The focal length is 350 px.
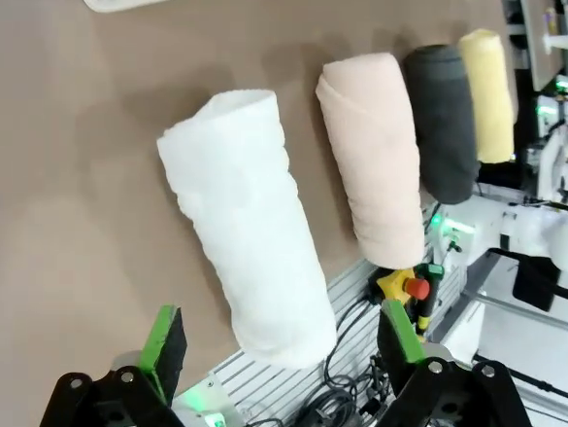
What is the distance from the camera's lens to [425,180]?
0.440m

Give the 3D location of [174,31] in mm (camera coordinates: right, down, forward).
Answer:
(-80, -133, 226)

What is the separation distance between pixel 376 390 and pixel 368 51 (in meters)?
0.728

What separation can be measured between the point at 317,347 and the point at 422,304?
58.3 centimetres

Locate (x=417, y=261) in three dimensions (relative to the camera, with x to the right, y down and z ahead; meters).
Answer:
(0.140, 0.050, 0.349)

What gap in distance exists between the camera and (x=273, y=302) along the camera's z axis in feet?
0.785

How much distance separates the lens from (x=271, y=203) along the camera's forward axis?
223 mm

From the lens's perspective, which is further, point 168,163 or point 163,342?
point 168,163

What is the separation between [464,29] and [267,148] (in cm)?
50.5

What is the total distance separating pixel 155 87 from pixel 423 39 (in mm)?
369

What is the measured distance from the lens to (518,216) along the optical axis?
669 millimetres

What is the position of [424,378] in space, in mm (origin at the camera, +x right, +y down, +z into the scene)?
(40, 47, 87)

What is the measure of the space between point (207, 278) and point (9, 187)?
16.8cm

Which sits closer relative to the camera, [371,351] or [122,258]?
[122,258]

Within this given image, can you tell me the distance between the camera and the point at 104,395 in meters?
0.082

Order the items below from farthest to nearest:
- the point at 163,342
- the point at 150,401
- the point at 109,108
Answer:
the point at 109,108, the point at 163,342, the point at 150,401

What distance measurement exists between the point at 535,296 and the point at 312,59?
2520 millimetres

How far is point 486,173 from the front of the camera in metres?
2.108

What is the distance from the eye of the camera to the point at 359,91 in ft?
0.909

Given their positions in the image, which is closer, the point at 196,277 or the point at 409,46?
the point at 196,277

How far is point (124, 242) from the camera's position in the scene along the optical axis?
0.234 meters

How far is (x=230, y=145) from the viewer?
201 millimetres

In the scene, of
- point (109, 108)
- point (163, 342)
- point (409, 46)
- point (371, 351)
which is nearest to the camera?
point (163, 342)
